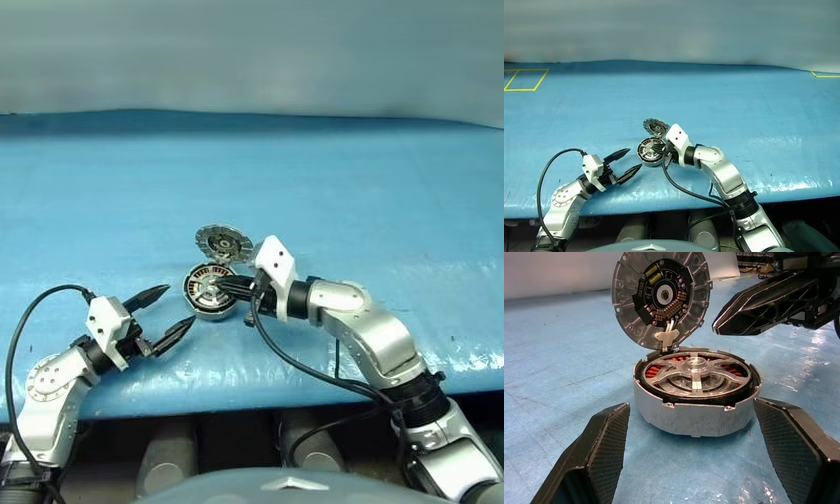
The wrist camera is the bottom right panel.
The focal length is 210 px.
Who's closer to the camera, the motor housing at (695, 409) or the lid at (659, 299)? motor housing
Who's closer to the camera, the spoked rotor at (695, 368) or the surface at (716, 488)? surface at (716, 488)
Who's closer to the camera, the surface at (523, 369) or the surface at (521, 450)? surface at (521, 450)
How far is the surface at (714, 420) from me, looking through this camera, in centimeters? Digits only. 12.1
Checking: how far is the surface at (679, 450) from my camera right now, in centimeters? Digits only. 13.6
